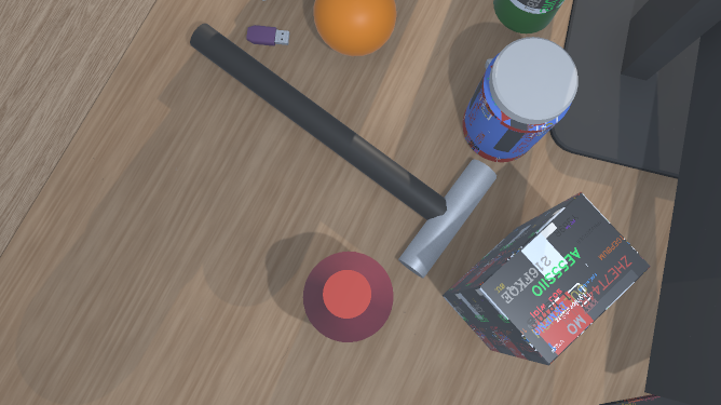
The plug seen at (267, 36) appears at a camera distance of 57.8 cm.
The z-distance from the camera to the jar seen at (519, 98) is 44.6 cm.
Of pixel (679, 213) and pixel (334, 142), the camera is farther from pixel (334, 142).
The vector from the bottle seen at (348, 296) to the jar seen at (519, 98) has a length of 18.9 cm.
